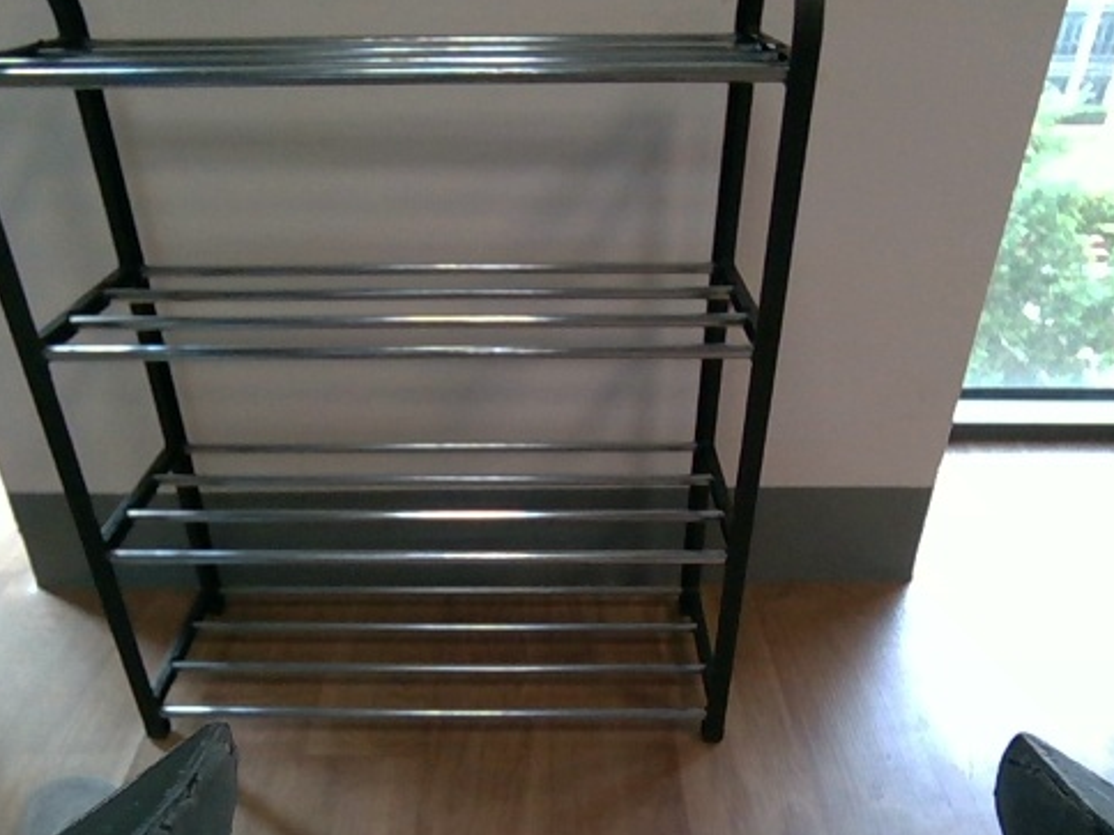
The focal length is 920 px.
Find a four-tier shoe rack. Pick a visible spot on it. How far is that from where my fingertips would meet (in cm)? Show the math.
Where the fingertips would meet: at (615, 757), depth ≈ 10.0 cm
Four-tier shoe rack: at (505, 592), depth ≈ 94.2 cm
Ahead = object depth - fingertip depth = 94.2 - 10.0 = 84.2 cm
Right of the fingertips ≈ -4.7 cm
Down from the fingertips ≈ 2.0 cm
Total distance = √(ahead² + right² + down²) = √(84.2² + (-4.7)² + 2.0²) = 84.4 cm
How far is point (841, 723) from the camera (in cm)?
80.8
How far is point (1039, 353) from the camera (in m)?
1.236
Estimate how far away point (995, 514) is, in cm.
110.8
